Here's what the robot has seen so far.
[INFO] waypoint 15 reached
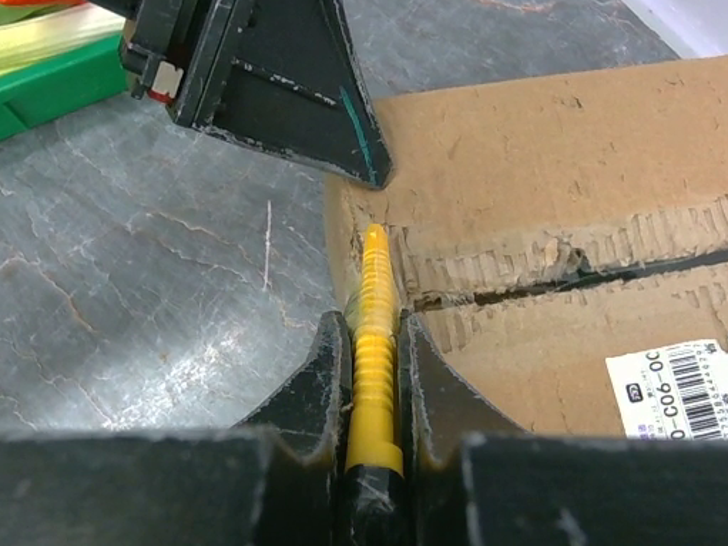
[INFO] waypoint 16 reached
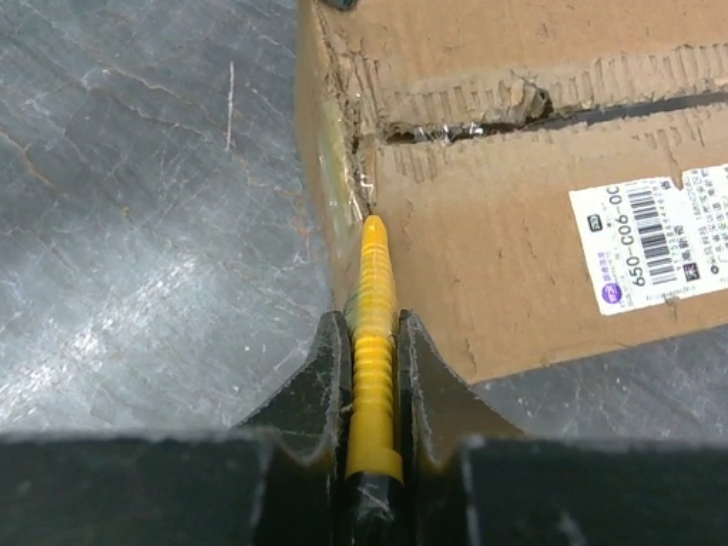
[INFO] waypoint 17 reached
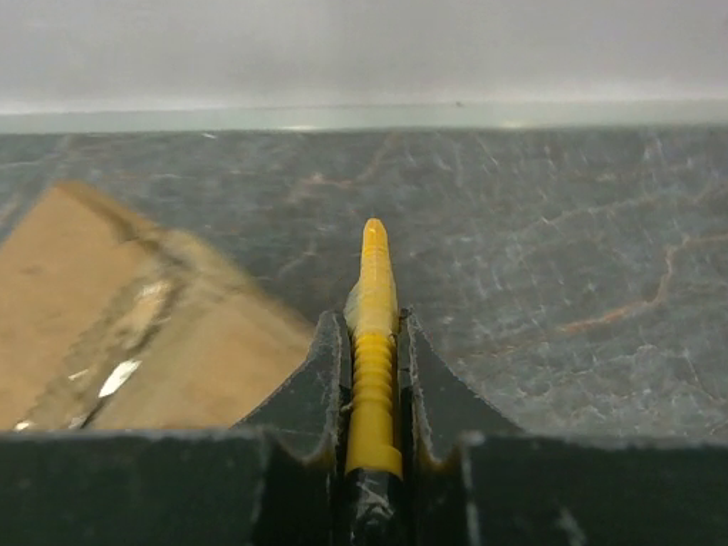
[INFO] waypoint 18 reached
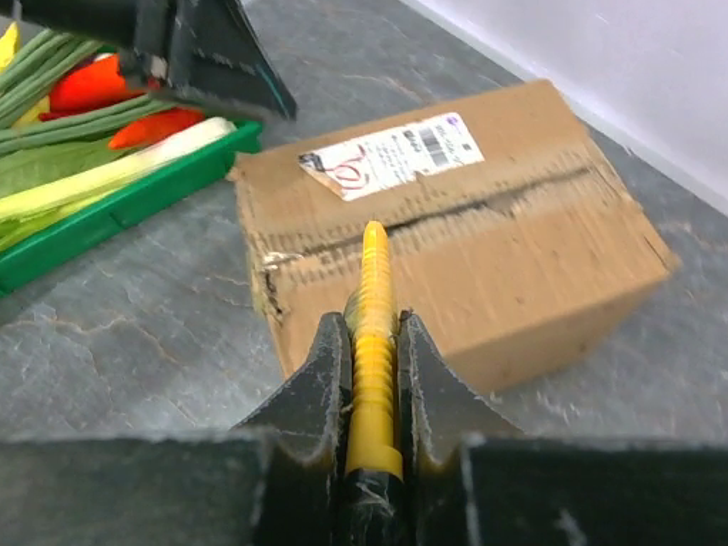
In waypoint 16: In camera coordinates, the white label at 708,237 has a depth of 8.6 in.
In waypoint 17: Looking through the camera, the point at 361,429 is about 3.7 in away.
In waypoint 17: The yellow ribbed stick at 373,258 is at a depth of 6.2 in.
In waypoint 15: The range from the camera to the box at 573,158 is 9.0 in.
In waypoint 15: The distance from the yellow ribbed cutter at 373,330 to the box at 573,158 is 5.8 in.
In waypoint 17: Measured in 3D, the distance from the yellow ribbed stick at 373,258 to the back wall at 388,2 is 11.2 in.
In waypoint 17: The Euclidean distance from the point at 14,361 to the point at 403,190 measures 11.6 in.
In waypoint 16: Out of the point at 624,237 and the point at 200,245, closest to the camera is the point at 624,237.
